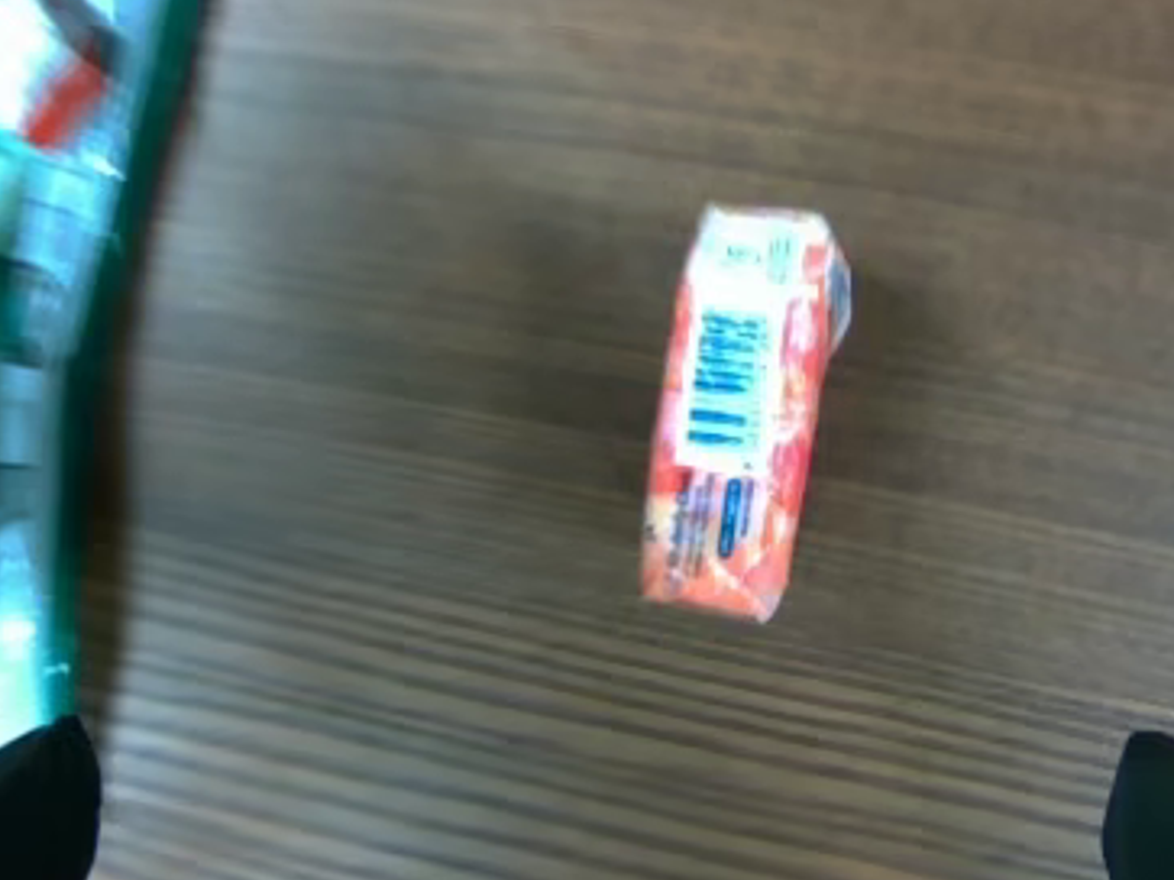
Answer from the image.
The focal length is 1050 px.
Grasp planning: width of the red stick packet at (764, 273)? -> 28 mm
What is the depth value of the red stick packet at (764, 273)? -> 182 mm
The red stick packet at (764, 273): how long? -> 72 mm
